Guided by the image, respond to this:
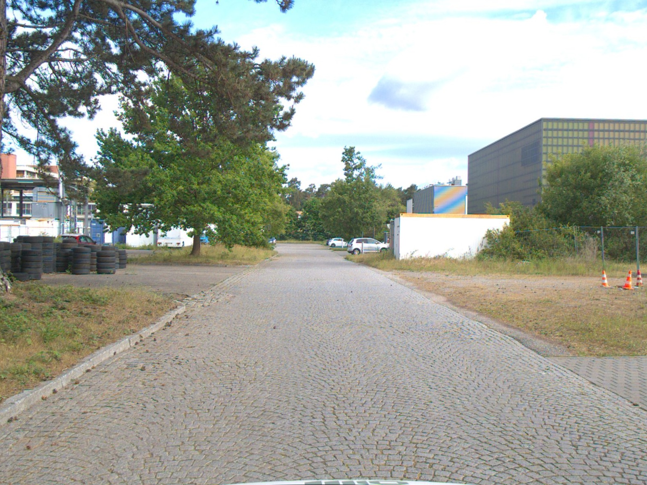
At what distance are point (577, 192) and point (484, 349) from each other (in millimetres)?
29412

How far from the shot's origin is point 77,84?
18047 millimetres

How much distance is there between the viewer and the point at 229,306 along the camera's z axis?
47.8ft

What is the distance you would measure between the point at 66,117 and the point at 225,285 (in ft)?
22.1

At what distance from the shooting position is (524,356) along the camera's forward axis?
870 centimetres

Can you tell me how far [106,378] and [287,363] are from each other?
2.11 m

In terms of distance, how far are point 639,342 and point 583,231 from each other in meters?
24.9

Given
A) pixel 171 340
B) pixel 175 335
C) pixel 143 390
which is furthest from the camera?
pixel 175 335

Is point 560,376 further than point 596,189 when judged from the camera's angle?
No

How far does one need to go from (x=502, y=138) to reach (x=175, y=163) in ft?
117

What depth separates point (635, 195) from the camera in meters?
34.9

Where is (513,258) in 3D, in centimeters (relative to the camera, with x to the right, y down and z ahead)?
(1012, 82, 3485)

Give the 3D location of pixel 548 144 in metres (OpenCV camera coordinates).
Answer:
(17.39, -7.17, 50.37)

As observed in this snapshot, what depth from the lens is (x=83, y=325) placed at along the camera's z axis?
9.74 metres

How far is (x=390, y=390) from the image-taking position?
6566mm

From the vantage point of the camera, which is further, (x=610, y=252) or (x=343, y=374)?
(x=610, y=252)

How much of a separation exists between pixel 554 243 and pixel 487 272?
8063 millimetres

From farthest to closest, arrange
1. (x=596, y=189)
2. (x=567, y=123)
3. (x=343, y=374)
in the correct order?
(x=567, y=123)
(x=596, y=189)
(x=343, y=374)

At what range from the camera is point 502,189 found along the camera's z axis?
60.5m

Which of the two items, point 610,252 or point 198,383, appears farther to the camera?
point 610,252

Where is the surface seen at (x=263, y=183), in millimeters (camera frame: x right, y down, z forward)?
(-3285, -3079, 35903)

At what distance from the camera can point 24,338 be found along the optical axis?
812cm

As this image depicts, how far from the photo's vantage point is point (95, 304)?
38.2 feet
